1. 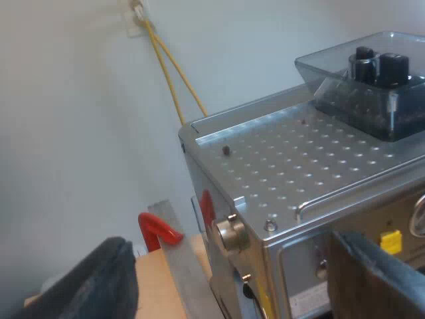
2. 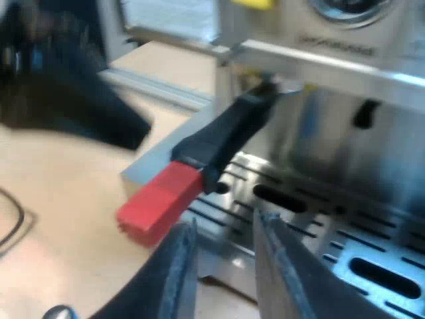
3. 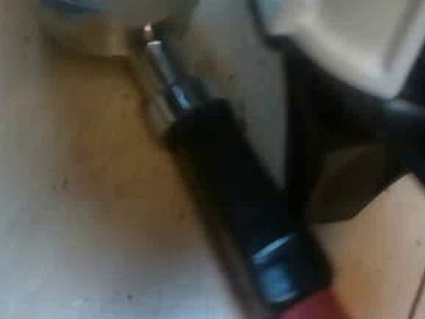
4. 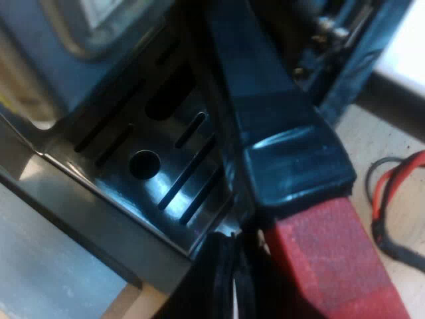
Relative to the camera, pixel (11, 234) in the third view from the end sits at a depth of 44 cm.
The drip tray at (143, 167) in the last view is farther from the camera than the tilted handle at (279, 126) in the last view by 15 cm.
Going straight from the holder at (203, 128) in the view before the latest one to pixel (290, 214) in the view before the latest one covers 4 cm.
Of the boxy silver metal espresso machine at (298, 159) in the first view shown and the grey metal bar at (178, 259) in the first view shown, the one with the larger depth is the grey metal bar.
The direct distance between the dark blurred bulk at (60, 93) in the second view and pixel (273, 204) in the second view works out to 23 cm.
